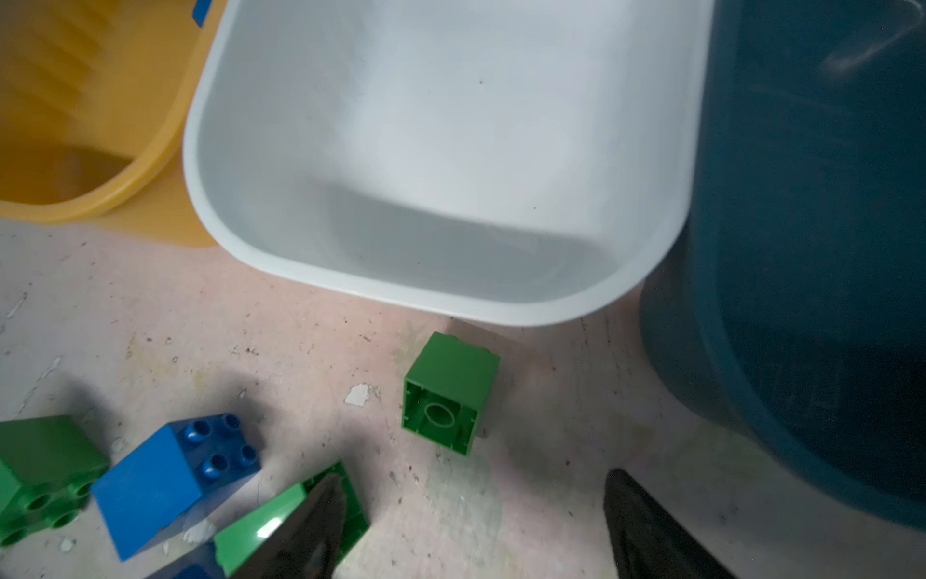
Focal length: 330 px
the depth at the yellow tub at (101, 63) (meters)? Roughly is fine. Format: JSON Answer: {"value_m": 0.20}
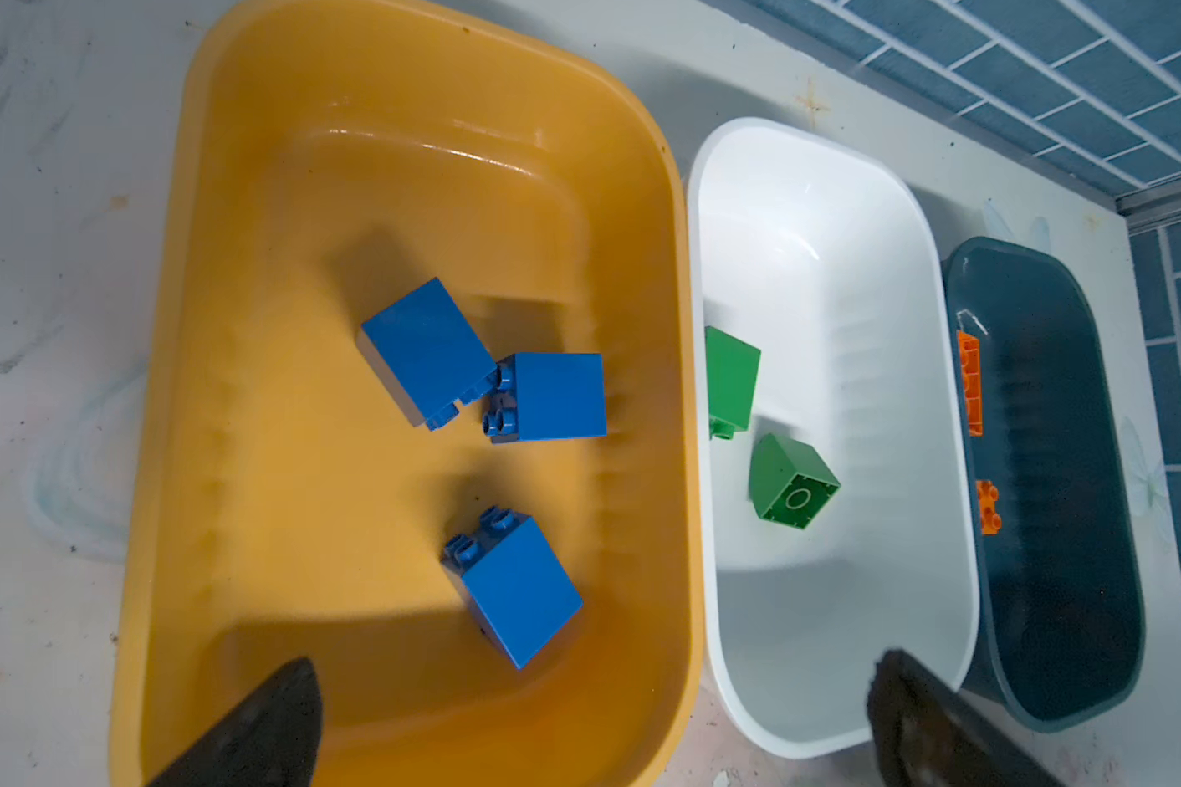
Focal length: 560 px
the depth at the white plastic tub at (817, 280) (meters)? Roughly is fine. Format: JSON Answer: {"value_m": 0.34}
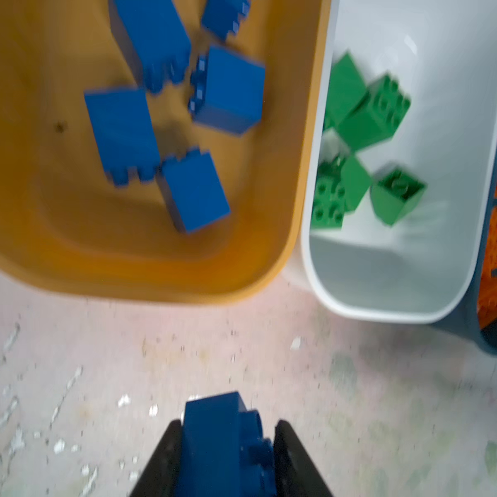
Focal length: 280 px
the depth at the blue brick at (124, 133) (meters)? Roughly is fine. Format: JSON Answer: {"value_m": 0.15}
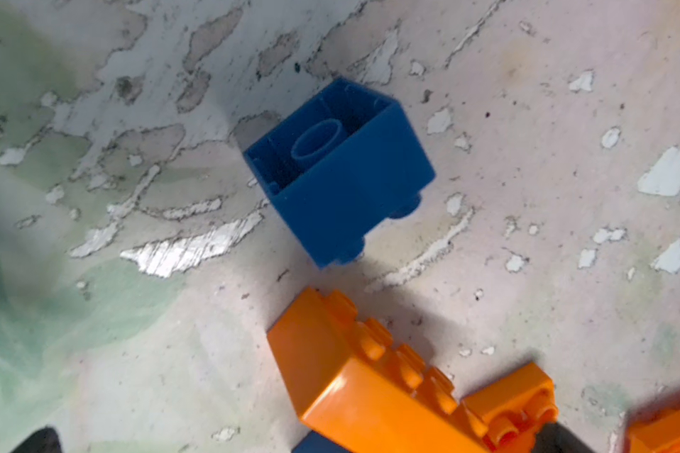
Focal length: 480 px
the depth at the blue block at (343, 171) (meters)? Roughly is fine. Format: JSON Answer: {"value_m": 0.09}
